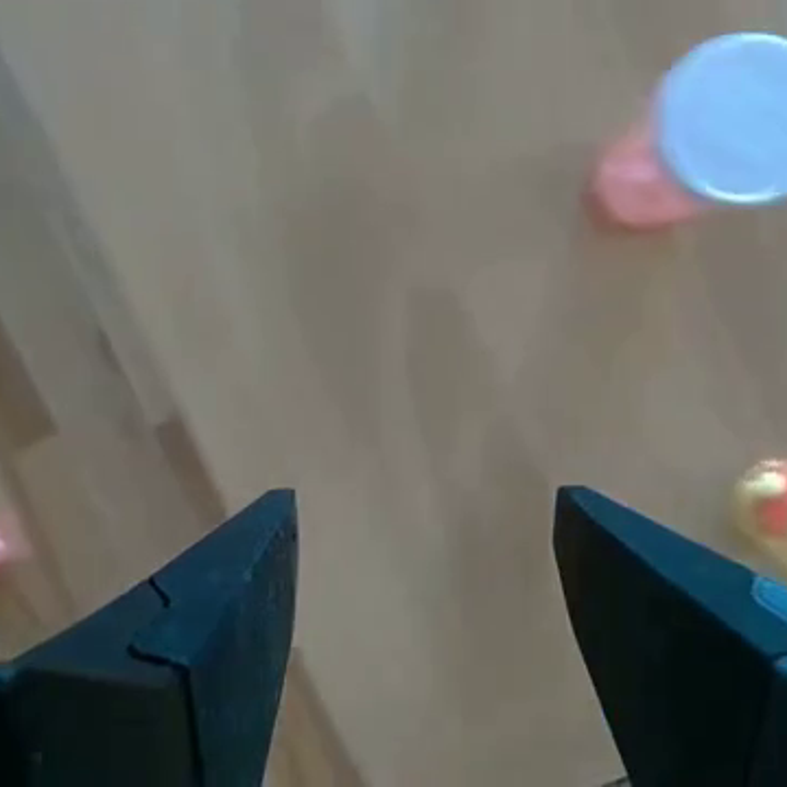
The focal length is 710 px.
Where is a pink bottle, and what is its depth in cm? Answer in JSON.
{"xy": [733, 143], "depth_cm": 11.3}
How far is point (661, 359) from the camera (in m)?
0.182
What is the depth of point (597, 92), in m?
0.176
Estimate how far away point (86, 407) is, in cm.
34.7
